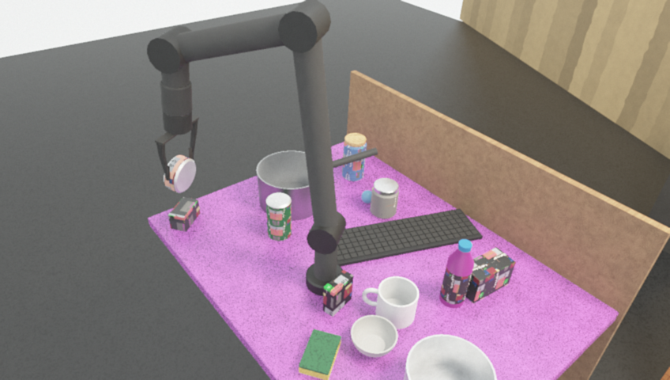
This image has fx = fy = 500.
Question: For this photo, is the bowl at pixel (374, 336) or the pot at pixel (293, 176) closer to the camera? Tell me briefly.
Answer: The nearer one is the bowl.

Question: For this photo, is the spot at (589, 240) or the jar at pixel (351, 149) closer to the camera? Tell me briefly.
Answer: The nearer one is the spot at (589, 240).

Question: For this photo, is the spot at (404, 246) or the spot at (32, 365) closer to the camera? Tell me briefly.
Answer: The nearer one is the spot at (404, 246).

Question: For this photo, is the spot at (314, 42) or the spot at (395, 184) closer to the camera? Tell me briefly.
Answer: The nearer one is the spot at (314, 42).

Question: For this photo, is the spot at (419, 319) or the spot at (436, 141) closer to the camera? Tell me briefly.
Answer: The nearer one is the spot at (419, 319).

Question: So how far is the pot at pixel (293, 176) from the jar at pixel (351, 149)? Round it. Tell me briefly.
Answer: ~0.2 m

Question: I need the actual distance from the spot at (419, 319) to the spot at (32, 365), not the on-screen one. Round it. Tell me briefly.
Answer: My estimate is 1.7 m.

